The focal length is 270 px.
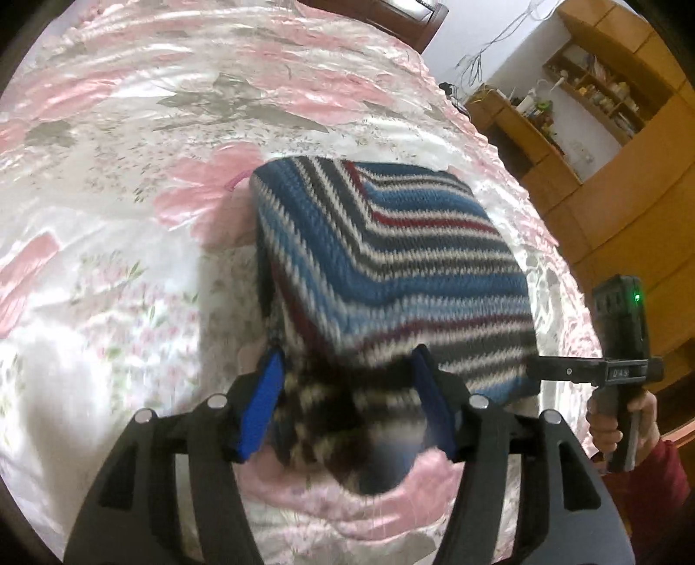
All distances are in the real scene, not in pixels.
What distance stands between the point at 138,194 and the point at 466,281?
0.961ft

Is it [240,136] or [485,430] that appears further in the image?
[240,136]

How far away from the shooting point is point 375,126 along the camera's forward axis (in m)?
0.42

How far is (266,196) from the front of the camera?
0.16 m

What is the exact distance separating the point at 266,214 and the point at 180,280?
0.258 feet

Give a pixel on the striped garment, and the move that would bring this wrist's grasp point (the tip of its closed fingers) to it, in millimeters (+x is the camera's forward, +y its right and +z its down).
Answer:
[391, 270], offset (48, 29, -45)

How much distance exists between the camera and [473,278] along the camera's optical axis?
208 millimetres

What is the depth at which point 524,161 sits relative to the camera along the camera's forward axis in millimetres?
1415

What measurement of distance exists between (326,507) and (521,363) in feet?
0.68

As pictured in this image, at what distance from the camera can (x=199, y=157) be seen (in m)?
0.23

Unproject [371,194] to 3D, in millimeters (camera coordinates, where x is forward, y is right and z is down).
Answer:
(219, 19, -78)

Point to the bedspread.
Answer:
(130,131)

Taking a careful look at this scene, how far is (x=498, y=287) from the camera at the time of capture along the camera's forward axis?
0.704 feet

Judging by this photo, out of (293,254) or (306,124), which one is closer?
(293,254)

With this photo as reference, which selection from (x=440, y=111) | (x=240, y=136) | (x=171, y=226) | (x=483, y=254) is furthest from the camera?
(x=440, y=111)

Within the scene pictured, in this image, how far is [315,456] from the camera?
12.7 centimetres

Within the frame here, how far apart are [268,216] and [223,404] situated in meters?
0.11

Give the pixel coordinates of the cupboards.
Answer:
(630,196)

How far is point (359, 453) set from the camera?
116 mm

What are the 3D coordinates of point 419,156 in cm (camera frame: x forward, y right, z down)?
(42.8, 12.7, -23.2)
